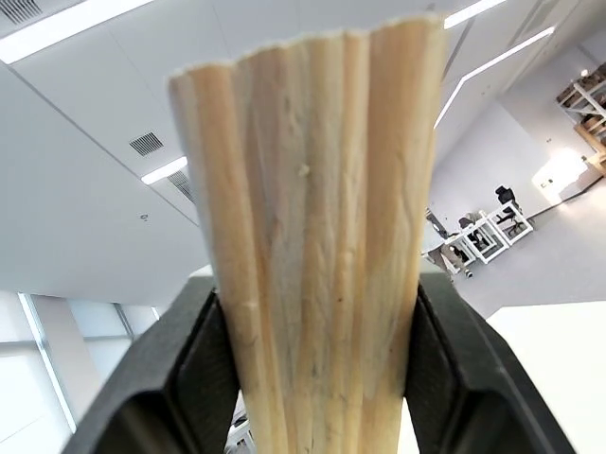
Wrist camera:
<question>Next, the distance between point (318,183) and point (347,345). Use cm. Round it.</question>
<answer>About 4 cm.</answer>
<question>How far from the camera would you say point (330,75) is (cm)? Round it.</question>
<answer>About 6 cm.</answer>
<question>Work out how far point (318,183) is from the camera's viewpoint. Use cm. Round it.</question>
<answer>About 6 cm.</answer>
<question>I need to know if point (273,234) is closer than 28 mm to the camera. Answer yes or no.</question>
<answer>No.</answer>
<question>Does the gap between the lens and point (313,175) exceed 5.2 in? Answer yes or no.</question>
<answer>No.</answer>
